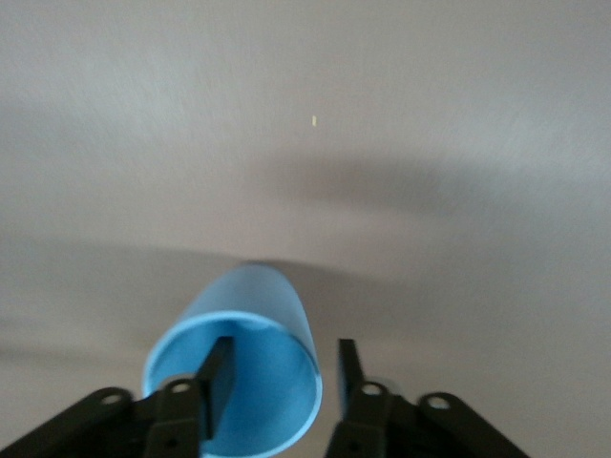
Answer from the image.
fingers to the cup at (251, 368) forward along the gripper's axis ... 6.1 centimetres
the cup at (251, 368) L/R of the jaws ... left
